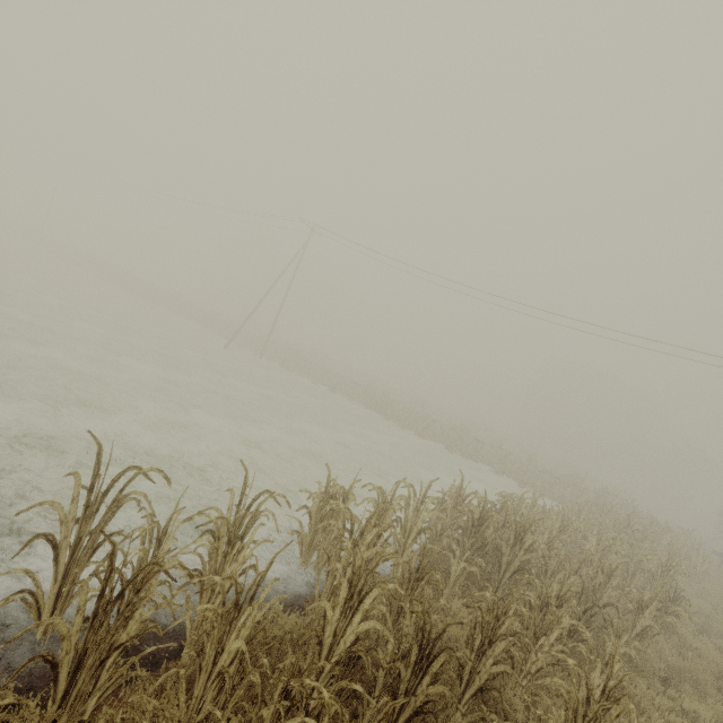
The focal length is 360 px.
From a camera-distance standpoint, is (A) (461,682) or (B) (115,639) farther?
(A) (461,682)

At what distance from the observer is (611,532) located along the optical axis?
10.8m

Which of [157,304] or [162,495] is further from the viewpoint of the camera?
[157,304]

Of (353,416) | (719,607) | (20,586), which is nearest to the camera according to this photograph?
(20,586)

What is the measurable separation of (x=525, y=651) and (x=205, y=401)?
42.3 ft

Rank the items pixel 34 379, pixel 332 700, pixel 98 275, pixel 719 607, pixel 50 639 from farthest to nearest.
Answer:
pixel 98 275 > pixel 719 607 > pixel 34 379 > pixel 50 639 > pixel 332 700

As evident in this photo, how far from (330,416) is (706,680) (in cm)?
1801

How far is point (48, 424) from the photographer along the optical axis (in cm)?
770

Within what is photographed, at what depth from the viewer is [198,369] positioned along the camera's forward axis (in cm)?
1916

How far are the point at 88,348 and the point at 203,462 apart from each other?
9.06m

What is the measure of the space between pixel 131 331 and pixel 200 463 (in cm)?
1650

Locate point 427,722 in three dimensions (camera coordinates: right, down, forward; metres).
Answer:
(0.76, 4.14, 4.14)

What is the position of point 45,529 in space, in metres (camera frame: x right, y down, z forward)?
(-4.32, 2.29, 4.94)

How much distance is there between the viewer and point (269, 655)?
155 inches

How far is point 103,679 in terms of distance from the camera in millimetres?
2951

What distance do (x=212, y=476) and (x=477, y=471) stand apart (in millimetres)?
20968

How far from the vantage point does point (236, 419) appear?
45.6 feet

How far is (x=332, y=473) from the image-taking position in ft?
41.2

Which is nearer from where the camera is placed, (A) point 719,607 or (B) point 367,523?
(B) point 367,523

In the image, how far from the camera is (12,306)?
615 inches

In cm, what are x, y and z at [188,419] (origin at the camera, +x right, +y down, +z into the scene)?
(-557, 187, 1161)
